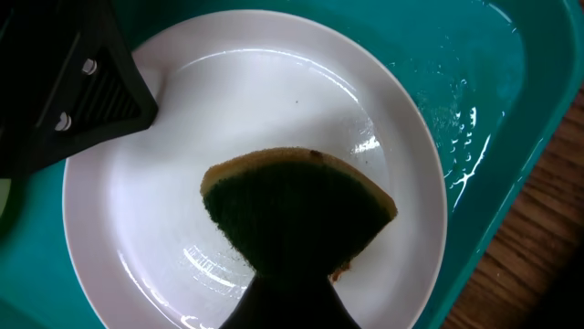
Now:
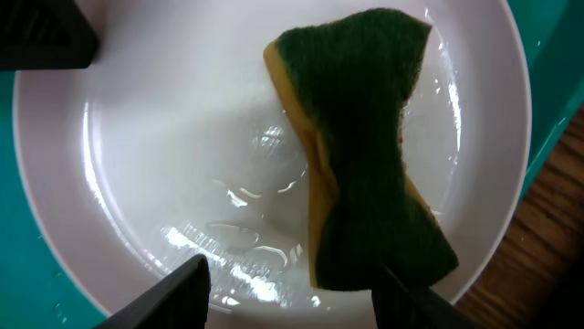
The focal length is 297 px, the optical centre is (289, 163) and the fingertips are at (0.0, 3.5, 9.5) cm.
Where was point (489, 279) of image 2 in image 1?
[471, 308]
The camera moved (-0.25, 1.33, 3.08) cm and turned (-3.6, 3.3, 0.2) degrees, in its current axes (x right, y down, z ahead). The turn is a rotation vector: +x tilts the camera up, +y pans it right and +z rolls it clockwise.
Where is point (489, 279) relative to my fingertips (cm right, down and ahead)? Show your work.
In image 1: (471, 308)
Lens distortion: small
With the camera's turn undone = (471, 308) rotated by (3.6, -3.3, -0.2) degrees = (444, 281)
Disparity in x = 444 − 489 = -45 px
Pixels from centre = 444 − 289 = 155 px
Depth = (focal length × move right − pixels from centre × move ahead) / disparity = (297 × (-0.25) − 155 × 3.08) / (-45) = (-74.25 − 477.4) / (-45) = -551.65 / (-45) = 12.3 cm
Right of the camera = (x − centre x) × depth / focal length = (489 − 289) × 12.3 / 297 = 8.3 cm
Down from the camera = (y − centre y) × depth / focal length = (279 − 163) × 12.3 / 297 = 4.8 cm
From the fingertips = (right, down, depth) − fingertips = (8.3, 4.8, 12.3) − (0.0, 3.5, 9.5) = (8.3, 1.3, 2.8) cm
Would the fingertips close on that exact spot? no
